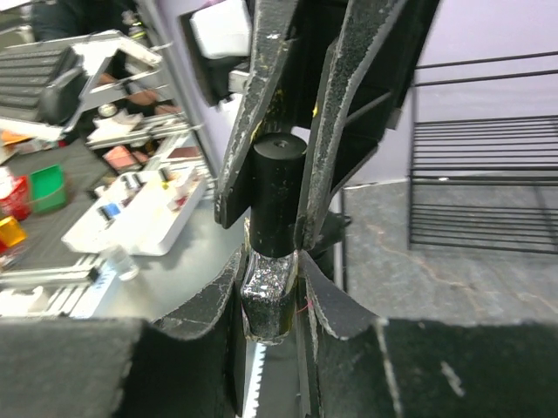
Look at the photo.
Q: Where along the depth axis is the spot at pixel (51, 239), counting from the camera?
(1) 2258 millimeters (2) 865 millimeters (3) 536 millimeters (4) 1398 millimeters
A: 1
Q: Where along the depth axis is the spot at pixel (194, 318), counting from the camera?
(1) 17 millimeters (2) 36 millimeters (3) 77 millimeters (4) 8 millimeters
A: 3
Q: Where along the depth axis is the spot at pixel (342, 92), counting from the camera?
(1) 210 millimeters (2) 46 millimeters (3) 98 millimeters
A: 3
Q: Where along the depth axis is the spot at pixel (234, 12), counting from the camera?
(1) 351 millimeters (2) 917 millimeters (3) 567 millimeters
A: 1
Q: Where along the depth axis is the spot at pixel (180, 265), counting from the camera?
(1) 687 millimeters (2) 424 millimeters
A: 1
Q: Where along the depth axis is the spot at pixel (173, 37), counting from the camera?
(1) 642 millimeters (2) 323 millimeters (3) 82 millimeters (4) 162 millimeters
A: 1
